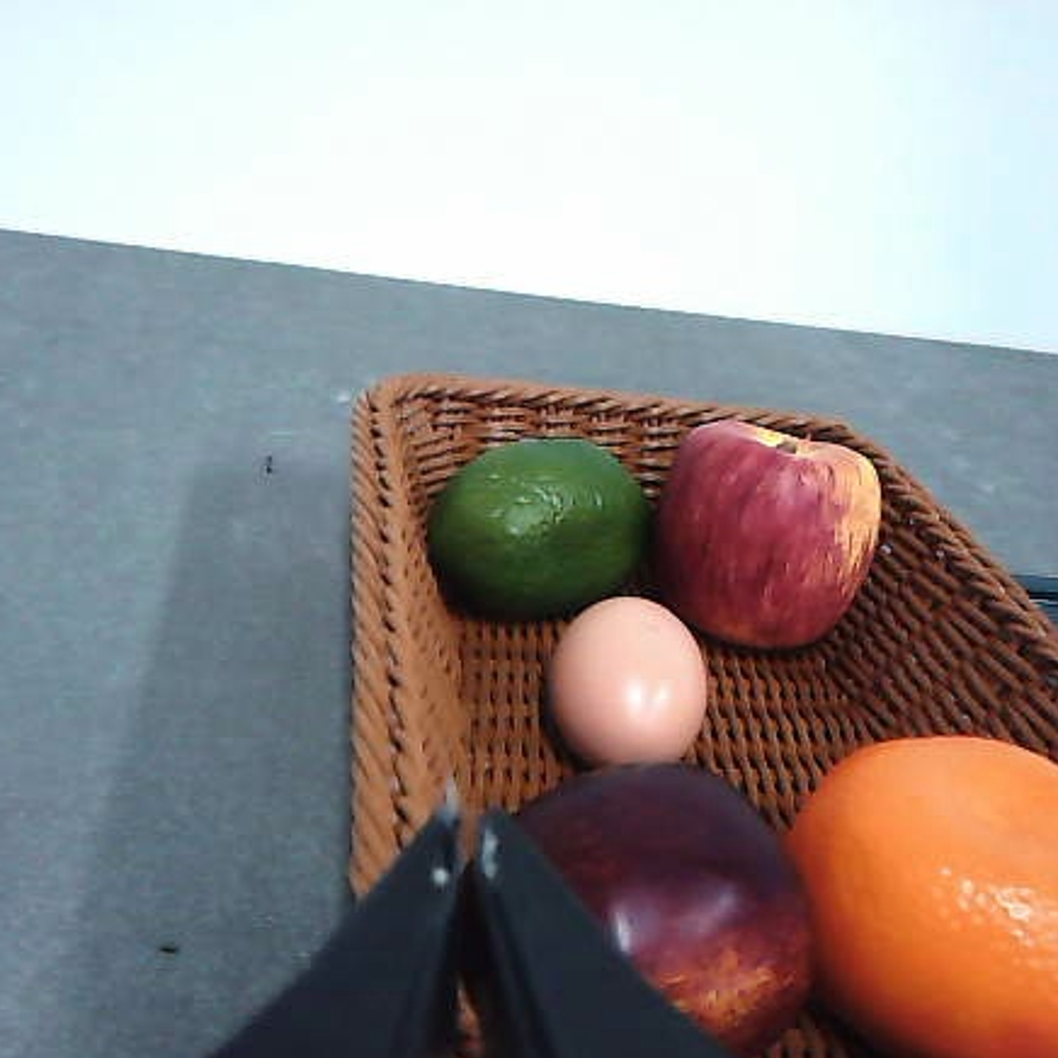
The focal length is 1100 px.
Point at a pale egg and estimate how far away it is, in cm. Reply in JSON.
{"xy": [629, 683], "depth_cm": 29.1}
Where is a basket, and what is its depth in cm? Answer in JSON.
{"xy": [401, 658], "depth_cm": 25.1}
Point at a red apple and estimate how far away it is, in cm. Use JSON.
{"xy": [768, 532], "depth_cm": 33.8}
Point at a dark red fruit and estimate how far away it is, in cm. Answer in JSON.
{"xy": [690, 896], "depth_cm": 19.8}
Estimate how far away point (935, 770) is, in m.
0.239
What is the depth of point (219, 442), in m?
0.481
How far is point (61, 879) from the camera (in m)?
0.266
